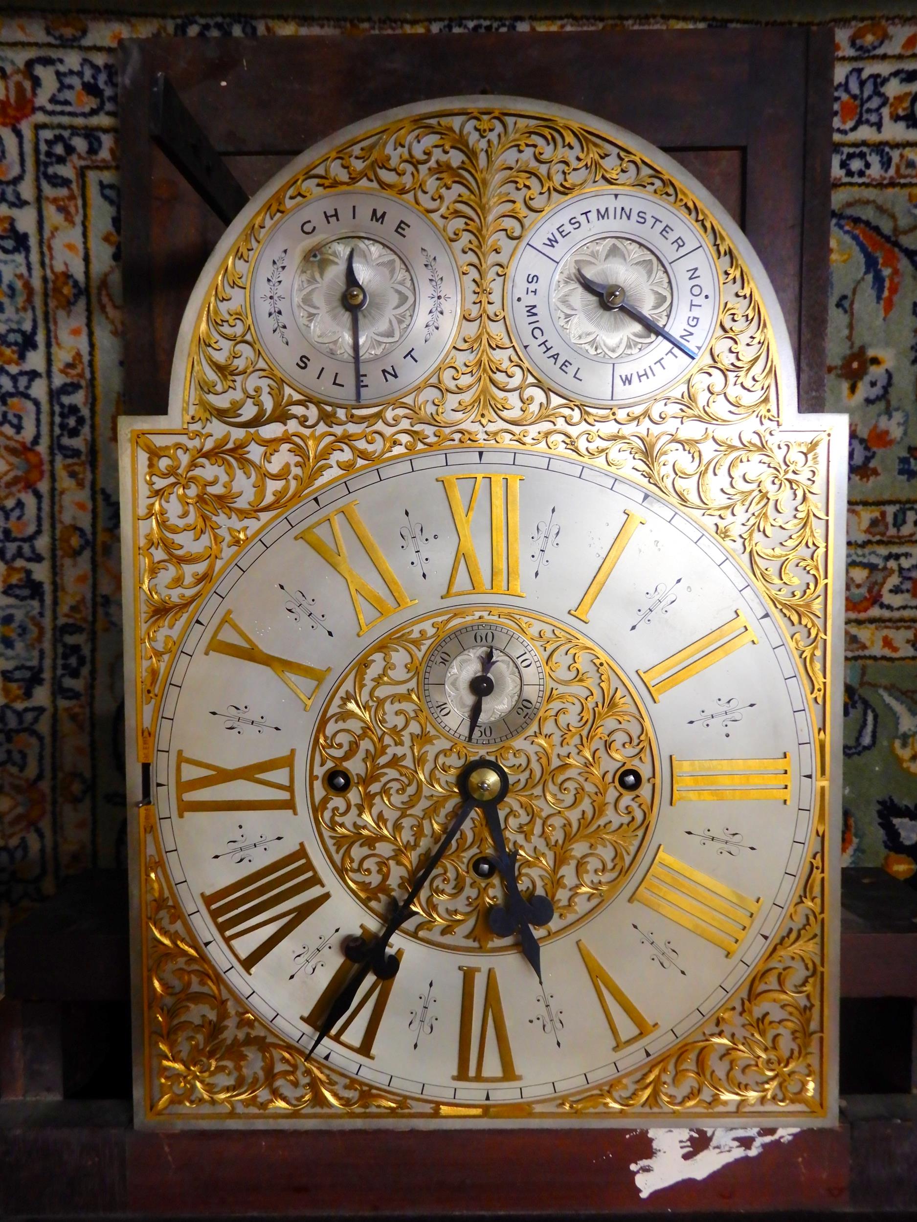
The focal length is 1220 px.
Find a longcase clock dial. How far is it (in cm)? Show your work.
Location: (480, 648)
Edges: (480, 105), (488, 1117)
Size in pixels = √((488 - 480)² + (1117 - 105)²) = 1012 px
Actual size ≈ 47.8 cm
Depth = focal length × actual size / size in pixels = 1220 × 47.8 / 1012 = 57.6 cm
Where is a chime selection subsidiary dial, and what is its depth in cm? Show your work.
Location: (614, 296)
Edges: (572, 399), (653, 196)
Size in pixels = √((653 - 572)² + (399 - 196)²) = 219 px
Actual size ≈ 10.3 cm
Depth = focal length × actual size / size in pixels = 1220 × 10.3 / 219 = 57.4 cm
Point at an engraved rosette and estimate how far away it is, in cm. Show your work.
Location: (595, 314)
Edges: (586, 350), (637, 242)
Size in pixels = √((637 - 586)² + (350 - 242)²) = 119 px
Actual size ≈ 5.6 cm
Depth = focal length × actual size / size in pixels = 1220 × 5.6 / 119 = 57.4 cm
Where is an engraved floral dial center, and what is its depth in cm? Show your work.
Location: (434, 751)
Edges: (309, 768), (657, 773)
Size in pixels = √((657 - 309)² + (773 - 768)²) = 348 px
Actual size ≈ 16.4 cm
Depth = focal length × actual size / size in pixels = 1220 × 16.4 / 348 = 57.5 cm
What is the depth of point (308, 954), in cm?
57.8
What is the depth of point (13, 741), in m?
0.70
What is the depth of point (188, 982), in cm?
58.1
